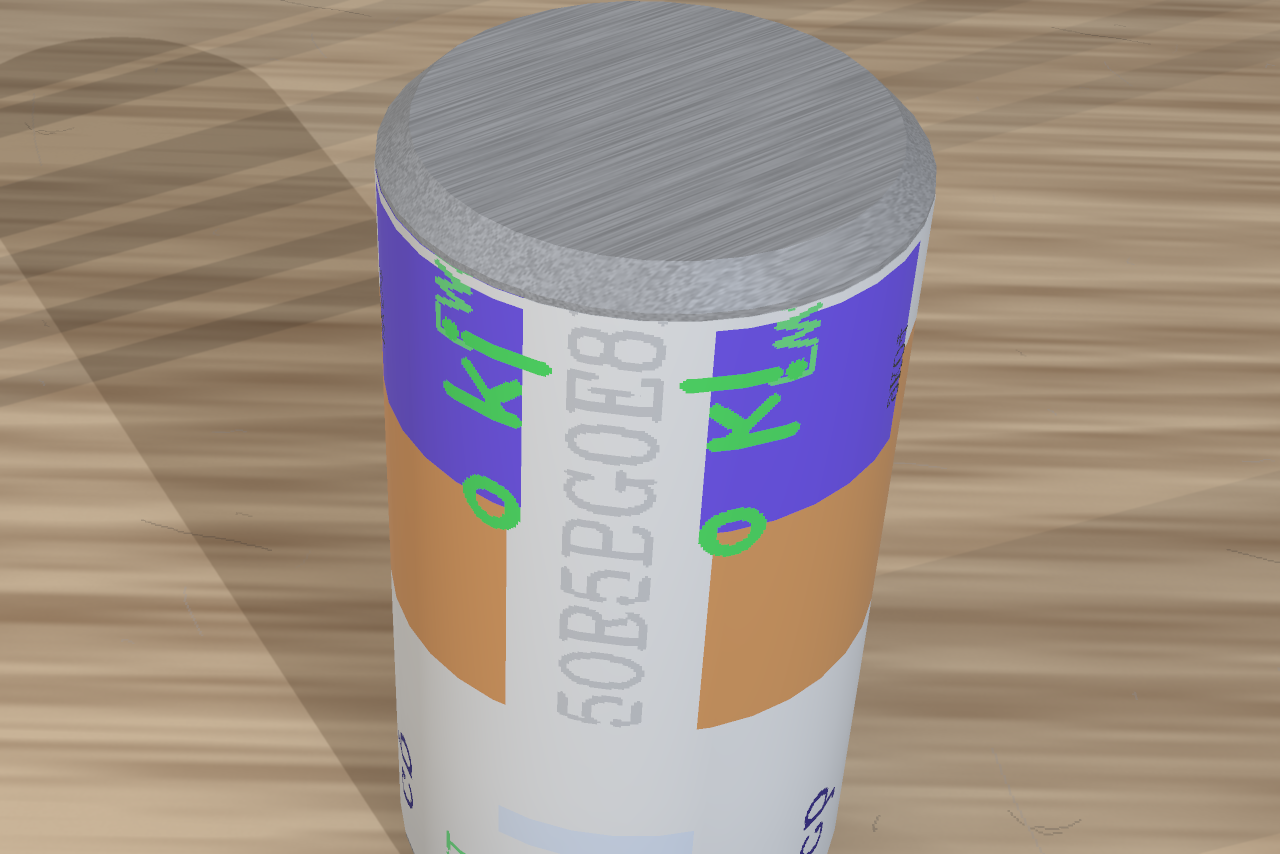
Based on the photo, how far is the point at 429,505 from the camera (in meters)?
0.25

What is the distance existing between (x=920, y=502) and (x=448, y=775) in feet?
0.42

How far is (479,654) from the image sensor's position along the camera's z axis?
0.26 m

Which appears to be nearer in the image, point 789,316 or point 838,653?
point 789,316

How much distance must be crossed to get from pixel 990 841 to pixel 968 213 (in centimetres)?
17.5

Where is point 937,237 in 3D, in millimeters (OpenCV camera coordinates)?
(64, -41, 447)

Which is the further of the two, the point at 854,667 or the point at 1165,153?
the point at 1165,153

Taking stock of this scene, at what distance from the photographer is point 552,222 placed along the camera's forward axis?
22.6 centimetres

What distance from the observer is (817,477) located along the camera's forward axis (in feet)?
0.80

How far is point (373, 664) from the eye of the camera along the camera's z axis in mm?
342

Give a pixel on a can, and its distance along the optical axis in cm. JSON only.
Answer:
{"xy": [639, 425], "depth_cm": 23.0}

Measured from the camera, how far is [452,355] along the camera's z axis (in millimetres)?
235

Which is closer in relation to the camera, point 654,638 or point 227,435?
point 654,638

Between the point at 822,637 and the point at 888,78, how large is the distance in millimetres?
261

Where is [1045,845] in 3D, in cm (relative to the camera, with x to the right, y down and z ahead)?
(6.2, 6.4, 31.9)

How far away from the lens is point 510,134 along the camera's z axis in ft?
0.79

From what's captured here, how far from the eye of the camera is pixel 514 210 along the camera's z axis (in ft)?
0.75

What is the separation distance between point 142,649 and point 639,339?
0.15m
